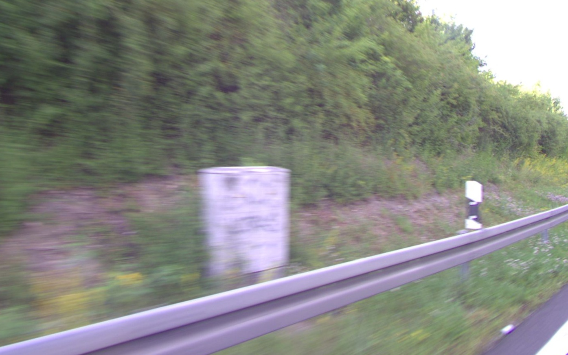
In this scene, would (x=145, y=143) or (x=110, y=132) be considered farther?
(x=145, y=143)

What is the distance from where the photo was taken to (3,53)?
531cm

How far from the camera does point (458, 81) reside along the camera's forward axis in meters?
16.2

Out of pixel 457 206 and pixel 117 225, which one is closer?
pixel 117 225

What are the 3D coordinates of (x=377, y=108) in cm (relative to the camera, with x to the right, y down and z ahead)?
(276, -201, 1239)

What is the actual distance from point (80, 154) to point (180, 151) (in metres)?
1.67

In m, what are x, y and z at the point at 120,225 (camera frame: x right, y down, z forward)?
(-2.28, 0.65, 5.45)

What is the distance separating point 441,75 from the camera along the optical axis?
48.8ft

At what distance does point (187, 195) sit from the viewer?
178 inches

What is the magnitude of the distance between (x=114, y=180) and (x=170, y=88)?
2296mm

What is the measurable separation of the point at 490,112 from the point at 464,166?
738cm

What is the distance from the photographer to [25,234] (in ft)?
15.3

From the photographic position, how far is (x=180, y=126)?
722 centimetres

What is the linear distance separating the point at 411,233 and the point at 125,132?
5781 millimetres

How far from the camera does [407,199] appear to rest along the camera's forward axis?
396 inches

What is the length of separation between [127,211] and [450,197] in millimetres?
9316

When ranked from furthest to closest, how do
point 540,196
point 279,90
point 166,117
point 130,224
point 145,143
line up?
point 540,196
point 279,90
point 166,117
point 145,143
point 130,224

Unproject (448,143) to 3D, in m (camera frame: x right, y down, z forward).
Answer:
(5.97, -1.21, 15.40)

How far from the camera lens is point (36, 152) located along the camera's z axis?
567 cm

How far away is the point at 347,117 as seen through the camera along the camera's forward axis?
36.0ft

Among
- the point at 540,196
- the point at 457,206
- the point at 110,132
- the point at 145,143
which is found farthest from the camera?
the point at 540,196

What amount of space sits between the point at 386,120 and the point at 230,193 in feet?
29.6

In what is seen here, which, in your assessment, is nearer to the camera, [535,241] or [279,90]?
[535,241]
